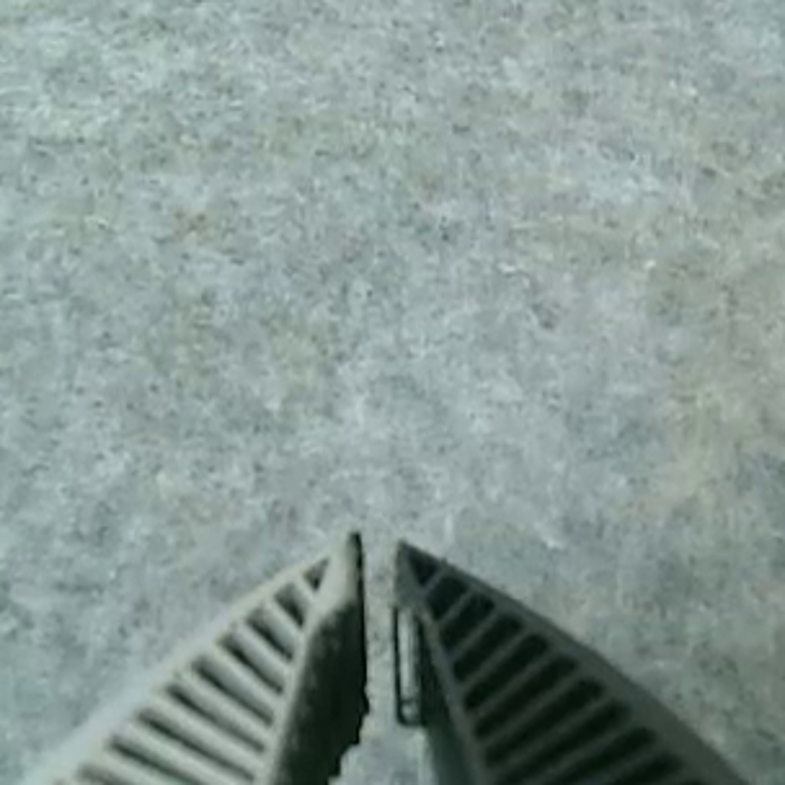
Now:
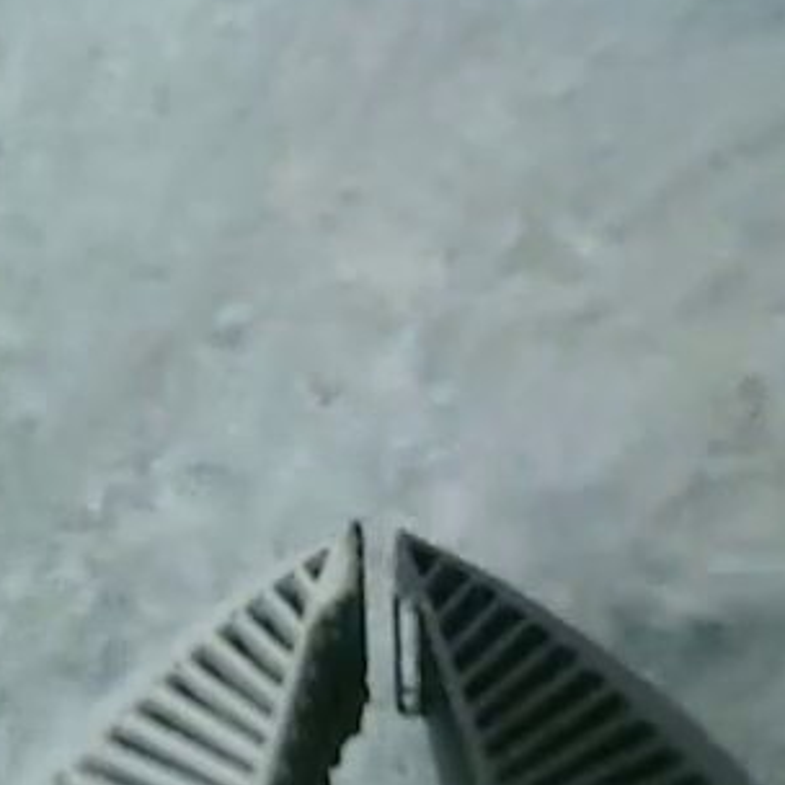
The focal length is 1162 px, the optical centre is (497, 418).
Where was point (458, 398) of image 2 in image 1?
[686, 347]
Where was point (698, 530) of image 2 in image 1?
out of view
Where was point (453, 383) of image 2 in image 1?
[681, 328]
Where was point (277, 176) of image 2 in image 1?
[499, 69]
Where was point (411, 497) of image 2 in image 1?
[622, 454]
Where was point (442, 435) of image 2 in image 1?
[664, 387]
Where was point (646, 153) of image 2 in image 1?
out of view
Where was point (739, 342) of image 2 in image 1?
out of view
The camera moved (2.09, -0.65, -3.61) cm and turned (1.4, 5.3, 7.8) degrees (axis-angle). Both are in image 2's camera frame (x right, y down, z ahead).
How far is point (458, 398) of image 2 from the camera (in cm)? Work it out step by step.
Same point in image 1: (686, 347)
Lens distortion: small
Corrected for the turn = (686, 347) rotated by (-1.4, -5.3, -7.8) degrees = (568, 359)
Parallax in x = 568 − 458 = 110 px
Pixels from centre = 568 − 497 = 71 px
Depth = (focal length × move right − pixels from centre × move ahead) ÷ parallax = (1162 × 2.09 − 71 × (-3.61)) ÷ 110 = (2428.58 − (-256.31)) ÷ 110 = 2684.89 ÷ 110 = 24.4 cm
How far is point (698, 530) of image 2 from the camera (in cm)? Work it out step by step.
Same point in image 1: out of view, so can't triangulate
Depth ≈ 23.5 cm
